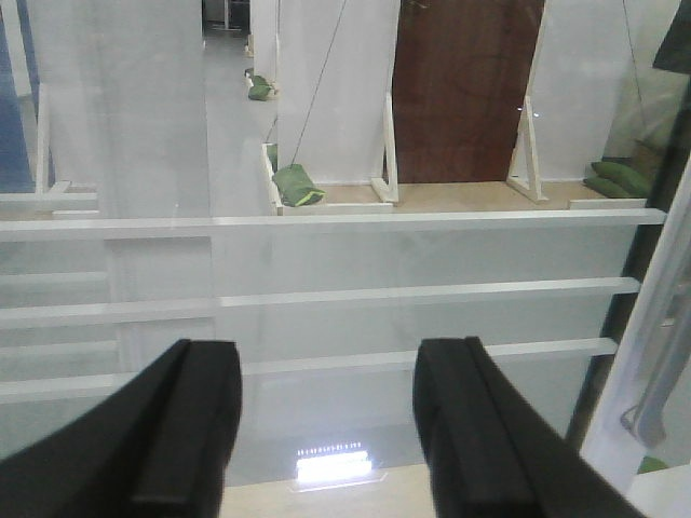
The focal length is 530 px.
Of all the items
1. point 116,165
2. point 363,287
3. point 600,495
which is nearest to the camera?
point 600,495

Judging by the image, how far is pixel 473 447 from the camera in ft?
0.27

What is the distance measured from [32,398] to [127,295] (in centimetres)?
12.8

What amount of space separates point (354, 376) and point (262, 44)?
0.930 ft

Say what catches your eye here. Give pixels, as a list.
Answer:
- glass bars [432, 292]

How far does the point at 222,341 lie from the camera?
0.376ft

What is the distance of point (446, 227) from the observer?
0.41 m

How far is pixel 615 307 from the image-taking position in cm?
48.7

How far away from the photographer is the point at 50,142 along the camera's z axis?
346mm

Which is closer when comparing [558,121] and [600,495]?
[600,495]

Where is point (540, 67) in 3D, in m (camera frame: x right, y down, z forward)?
(0.152, -0.121, 0.389)

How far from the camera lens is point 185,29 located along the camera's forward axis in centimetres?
33.2

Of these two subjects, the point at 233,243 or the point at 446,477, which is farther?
the point at 233,243

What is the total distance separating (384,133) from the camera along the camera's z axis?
0.38 meters

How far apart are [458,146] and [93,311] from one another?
0.975ft

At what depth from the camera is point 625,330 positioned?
0.50 meters

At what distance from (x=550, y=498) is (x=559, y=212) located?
390 mm

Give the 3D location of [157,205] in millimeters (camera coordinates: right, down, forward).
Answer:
(-122, -20, 374)
